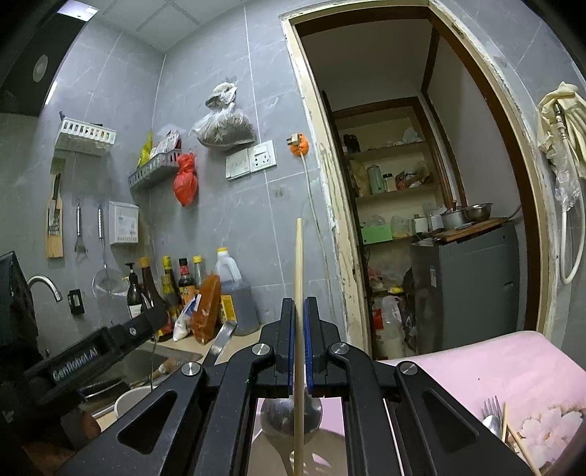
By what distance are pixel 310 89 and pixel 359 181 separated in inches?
50.71

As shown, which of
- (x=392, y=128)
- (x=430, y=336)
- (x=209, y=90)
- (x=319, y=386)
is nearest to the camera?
(x=319, y=386)

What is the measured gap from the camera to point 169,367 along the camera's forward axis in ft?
1.15

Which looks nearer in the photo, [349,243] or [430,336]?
[349,243]

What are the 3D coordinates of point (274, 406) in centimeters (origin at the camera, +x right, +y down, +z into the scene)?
(-1.2, 9.7, 11.1)

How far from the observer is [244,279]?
0.68m

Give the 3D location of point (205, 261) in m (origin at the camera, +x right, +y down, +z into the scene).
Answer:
(-0.307, 0.051, 0.734)

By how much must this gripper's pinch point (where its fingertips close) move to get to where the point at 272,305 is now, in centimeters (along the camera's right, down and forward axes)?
(-6.7, 13.9, 52.7)

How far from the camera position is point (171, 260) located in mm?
798

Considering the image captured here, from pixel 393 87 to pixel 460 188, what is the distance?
3.594ft

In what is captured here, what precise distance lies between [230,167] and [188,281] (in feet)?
1.33

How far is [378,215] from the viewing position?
71.99 inches

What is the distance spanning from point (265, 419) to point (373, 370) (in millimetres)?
88

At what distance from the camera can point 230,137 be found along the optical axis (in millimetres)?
606

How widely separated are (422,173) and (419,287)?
1057 mm

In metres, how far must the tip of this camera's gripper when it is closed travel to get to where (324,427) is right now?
0.19

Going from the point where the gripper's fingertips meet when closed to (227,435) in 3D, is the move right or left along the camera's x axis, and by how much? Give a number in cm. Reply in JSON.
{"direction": "left", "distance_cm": 1.9}

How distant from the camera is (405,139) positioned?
5.261 feet

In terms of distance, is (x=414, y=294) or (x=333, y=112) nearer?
(x=414, y=294)

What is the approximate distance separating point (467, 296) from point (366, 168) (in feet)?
4.54

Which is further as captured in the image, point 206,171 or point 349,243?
point 206,171

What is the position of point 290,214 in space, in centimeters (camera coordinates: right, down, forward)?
(-1.2, -9.0, 62.7)

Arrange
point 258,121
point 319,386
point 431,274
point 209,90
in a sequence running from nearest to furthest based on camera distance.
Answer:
point 319,386
point 258,121
point 209,90
point 431,274

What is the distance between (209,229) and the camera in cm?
72.2

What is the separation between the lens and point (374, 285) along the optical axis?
1737 mm

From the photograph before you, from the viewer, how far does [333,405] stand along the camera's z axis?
231 mm

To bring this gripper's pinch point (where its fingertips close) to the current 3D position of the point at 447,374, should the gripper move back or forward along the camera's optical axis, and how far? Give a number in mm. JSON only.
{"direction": "forward", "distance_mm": 93}
